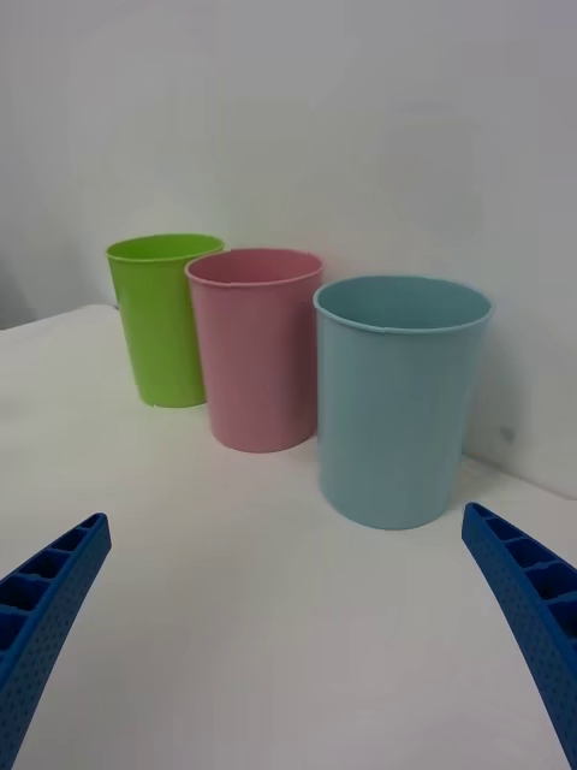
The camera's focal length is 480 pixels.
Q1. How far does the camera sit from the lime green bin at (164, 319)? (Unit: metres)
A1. around 0.630 metres

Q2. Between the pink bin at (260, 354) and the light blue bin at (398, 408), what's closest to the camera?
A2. the light blue bin

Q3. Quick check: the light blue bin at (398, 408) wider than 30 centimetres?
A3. no

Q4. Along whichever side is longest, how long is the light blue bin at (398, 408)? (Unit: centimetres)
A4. around 26.7 centimetres

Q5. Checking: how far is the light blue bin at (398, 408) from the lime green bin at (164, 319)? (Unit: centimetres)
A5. around 35.5 centimetres

